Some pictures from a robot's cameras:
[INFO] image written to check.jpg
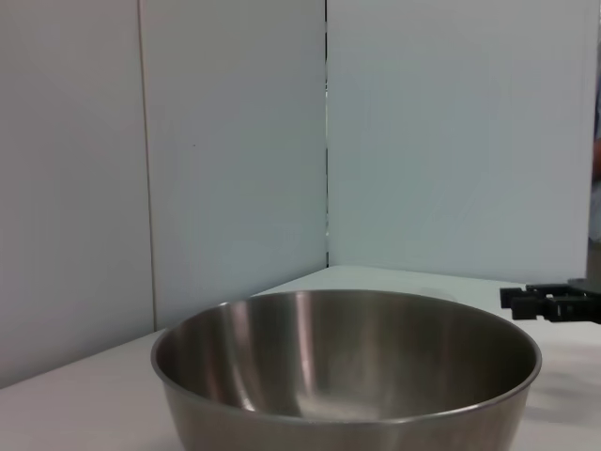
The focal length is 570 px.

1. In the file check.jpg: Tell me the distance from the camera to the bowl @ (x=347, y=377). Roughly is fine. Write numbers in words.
Four hundred twenty-three millimetres.
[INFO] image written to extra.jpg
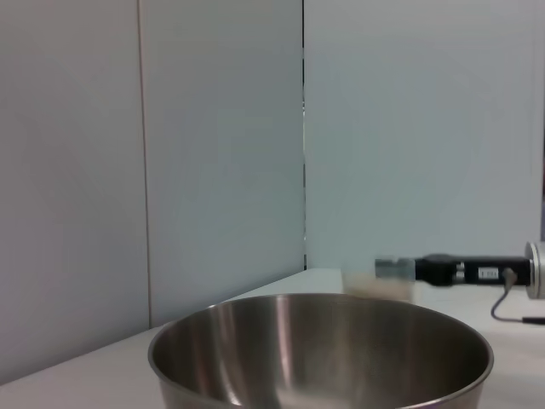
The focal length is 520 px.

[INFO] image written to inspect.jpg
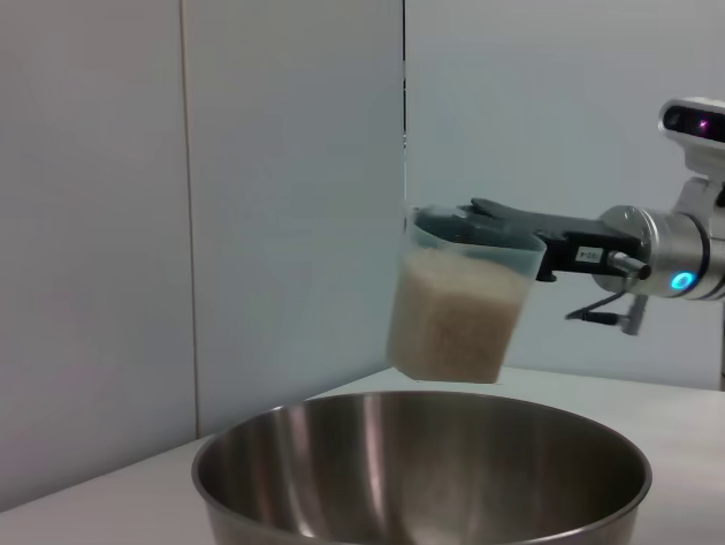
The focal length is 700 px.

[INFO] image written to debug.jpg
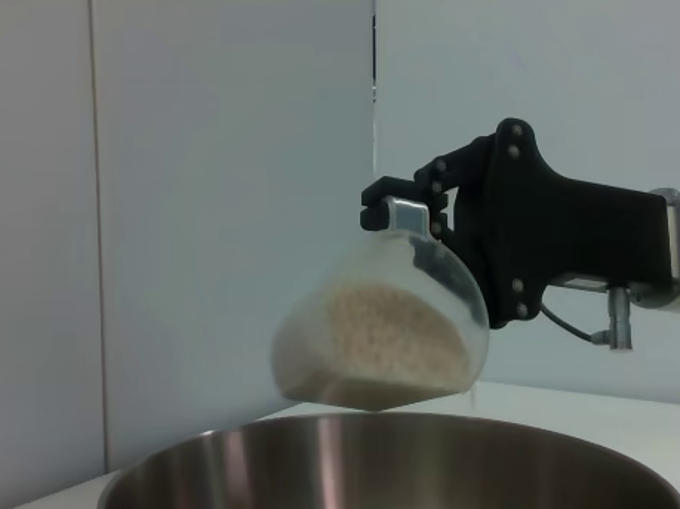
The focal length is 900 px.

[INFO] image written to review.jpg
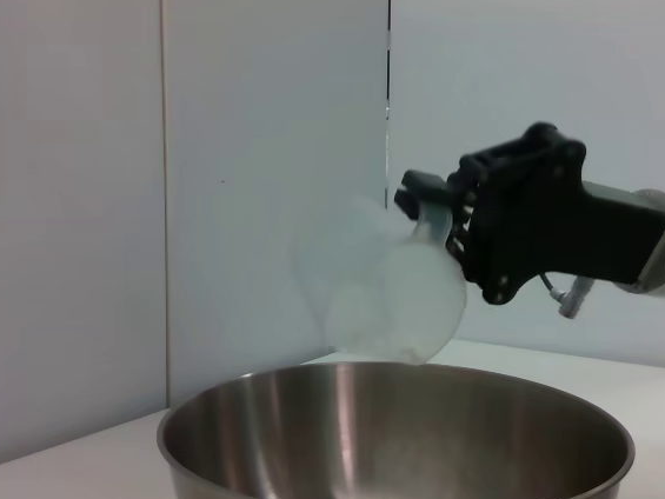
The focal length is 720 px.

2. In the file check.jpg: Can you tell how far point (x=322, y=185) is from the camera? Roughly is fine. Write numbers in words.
Nine hundred fifty millimetres.
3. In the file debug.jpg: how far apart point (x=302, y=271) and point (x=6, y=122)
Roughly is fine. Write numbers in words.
Three hundred fifty-four millimetres.
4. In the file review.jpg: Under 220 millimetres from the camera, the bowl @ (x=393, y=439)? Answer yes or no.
No.
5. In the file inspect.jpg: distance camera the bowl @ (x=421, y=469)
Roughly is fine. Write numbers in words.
Four hundred thirty-nine millimetres.
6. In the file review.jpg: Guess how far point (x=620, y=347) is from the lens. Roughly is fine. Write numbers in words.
Eight hundred thirty-three millimetres.
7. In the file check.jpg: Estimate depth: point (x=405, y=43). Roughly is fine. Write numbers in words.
Eight hundred sixty-seven millimetres.
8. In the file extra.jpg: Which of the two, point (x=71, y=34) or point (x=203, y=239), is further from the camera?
Point (x=203, y=239).
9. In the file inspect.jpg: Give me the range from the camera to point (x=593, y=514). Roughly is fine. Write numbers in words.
Three hundred sixty-one millimetres.
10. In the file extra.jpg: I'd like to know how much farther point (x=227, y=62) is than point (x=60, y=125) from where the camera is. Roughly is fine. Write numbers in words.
Two hundred twenty-five millimetres.
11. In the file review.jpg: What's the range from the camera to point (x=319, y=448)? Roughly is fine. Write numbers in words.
Four hundred twenty-five millimetres.
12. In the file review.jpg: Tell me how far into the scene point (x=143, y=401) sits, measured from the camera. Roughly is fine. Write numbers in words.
Six hundred forty millimetres.
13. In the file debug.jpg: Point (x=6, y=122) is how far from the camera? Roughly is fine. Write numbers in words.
Five hundred eighty-two millimetres.
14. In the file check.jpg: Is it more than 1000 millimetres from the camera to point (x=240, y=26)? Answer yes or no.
No.
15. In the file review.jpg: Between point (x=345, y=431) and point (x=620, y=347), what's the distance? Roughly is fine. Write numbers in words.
Five hundred thirteen millimetres.
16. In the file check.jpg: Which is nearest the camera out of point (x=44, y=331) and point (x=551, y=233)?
Point (x=44, y=331).
